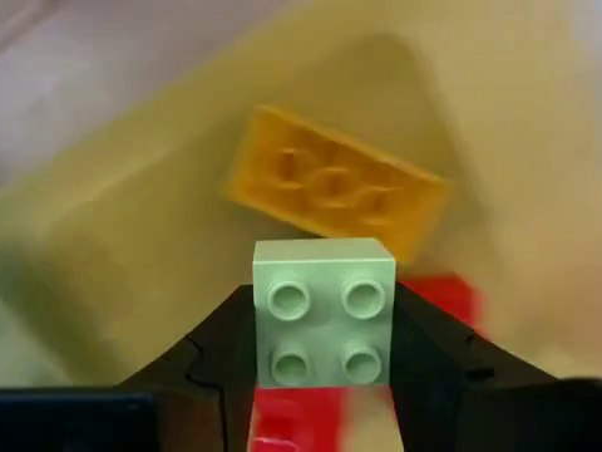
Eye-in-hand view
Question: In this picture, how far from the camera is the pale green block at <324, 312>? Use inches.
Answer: About 3.5 in from the camera.

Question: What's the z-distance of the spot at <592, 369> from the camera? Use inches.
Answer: Maybe 7.3 in.

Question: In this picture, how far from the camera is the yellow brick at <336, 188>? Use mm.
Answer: That's 136 mm.

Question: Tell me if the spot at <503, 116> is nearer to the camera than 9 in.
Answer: yes

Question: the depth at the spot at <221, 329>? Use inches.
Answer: Close to 3.0 in.

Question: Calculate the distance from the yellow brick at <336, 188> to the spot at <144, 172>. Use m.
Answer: Around 0.075 m.

